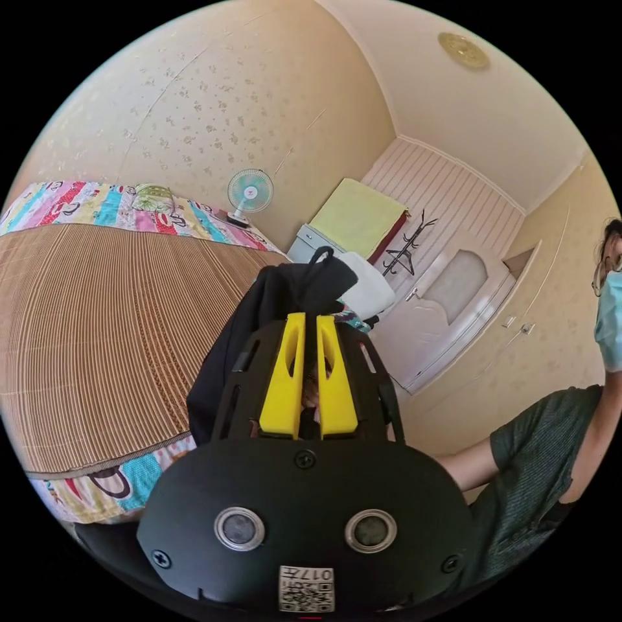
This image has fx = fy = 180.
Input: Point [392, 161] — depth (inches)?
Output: 83.5
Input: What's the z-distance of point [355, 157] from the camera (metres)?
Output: 1.967
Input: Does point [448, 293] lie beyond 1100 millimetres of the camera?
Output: Yes.
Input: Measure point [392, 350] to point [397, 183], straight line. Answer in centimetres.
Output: 254.9
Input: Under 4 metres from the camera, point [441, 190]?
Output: Yes.
